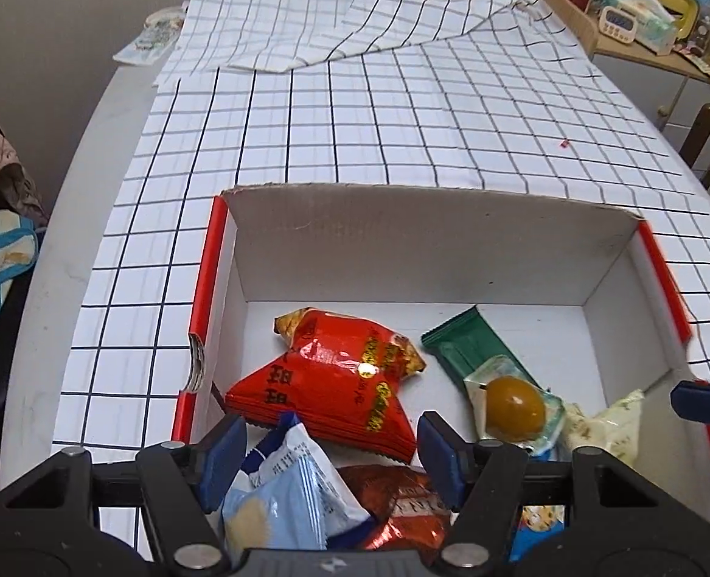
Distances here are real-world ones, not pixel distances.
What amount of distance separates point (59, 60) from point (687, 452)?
1199 millimetres

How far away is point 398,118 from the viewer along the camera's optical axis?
493 mm

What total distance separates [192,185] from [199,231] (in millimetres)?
64

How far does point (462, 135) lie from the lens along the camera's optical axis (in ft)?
1.58

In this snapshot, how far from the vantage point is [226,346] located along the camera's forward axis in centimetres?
25.9

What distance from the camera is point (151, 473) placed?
8.2cm

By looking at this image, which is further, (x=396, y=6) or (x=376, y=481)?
(x=396, y=6)

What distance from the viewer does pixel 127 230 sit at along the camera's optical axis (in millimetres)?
376

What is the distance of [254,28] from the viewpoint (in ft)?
2.03

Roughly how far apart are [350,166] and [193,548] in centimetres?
40.9

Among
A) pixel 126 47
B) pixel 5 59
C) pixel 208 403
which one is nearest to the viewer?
pixel 208 403

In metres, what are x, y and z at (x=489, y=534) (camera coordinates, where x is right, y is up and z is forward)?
(0.022, -0.040, 0.064)

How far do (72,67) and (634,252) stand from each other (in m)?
1.09

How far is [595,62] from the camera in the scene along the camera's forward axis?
68.1cm

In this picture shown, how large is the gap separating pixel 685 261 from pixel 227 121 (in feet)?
1.74

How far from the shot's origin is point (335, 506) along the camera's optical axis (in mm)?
208

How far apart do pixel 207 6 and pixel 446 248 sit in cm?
62.1

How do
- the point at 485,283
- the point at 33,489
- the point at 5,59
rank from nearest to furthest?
the point at 33,489
the point at 485,283
the point at 5,59

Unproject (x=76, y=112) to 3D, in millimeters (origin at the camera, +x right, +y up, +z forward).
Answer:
(-661, 435, 894)

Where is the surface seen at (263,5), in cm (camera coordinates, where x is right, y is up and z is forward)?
(-14.5, 47.4, 64.3)

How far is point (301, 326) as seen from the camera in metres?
0.26

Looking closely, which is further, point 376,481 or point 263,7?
point 263,7

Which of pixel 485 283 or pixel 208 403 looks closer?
pixel 208 403
